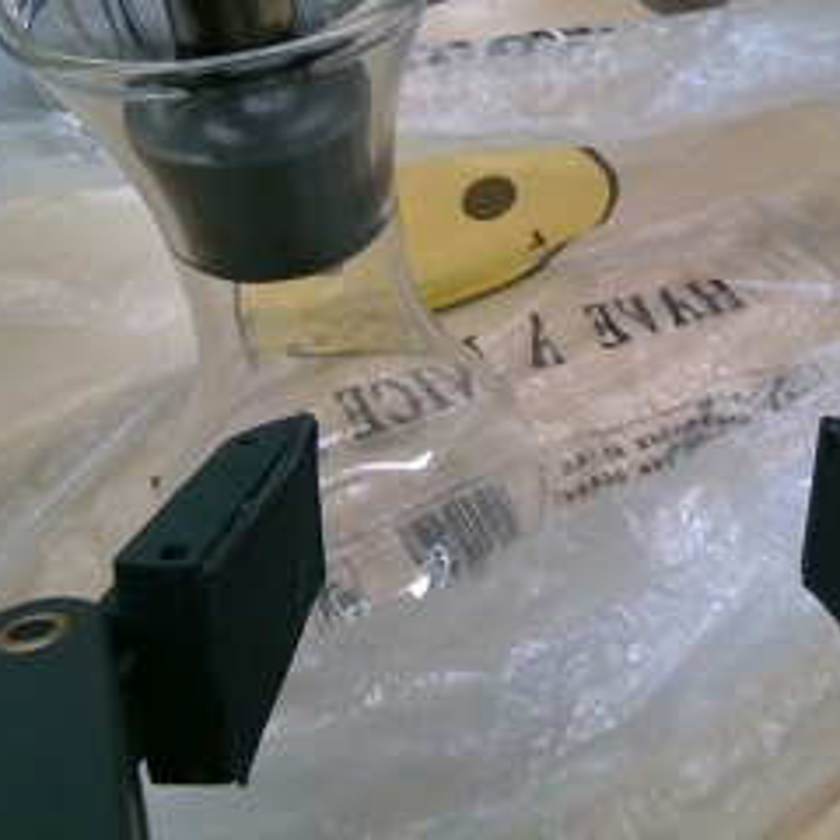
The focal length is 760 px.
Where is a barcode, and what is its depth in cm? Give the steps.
Position in the image: (453, 533)
Edges: (415, 557), (513, 503)
Size in pixels = sqrt((513 - 415)^2 + (557 - 503)^2) = 112 px
Actual size: about 3.0 cm
Distance from the camera = focal length * actual size / size in pixels = 760 * 3.0 / 112 = 20.4 cm
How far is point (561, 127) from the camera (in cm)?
23.0
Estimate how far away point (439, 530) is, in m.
0.205
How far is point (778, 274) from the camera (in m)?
0.263
